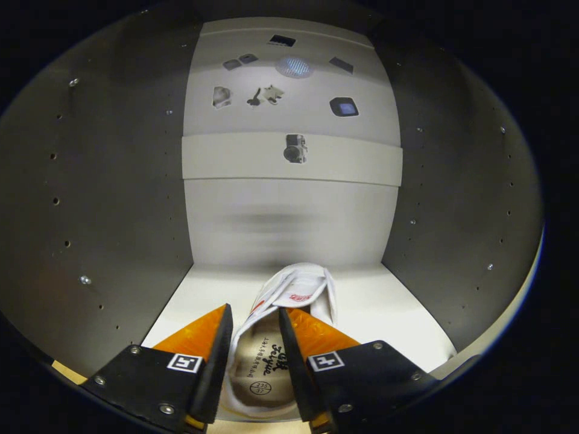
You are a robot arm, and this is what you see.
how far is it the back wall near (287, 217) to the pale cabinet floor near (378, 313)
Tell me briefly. 215 millimetres
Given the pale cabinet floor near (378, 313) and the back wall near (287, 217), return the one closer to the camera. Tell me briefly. The pale cabinet floor.
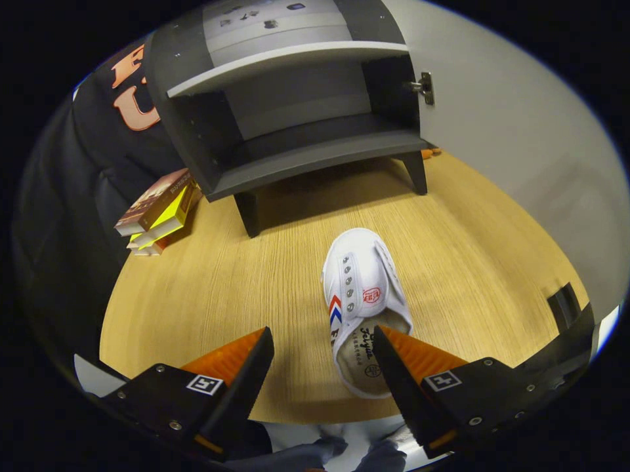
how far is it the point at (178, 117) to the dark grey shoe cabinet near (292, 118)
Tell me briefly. 358 millimetres
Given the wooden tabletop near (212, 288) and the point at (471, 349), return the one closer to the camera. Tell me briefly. The point at (471, 349).
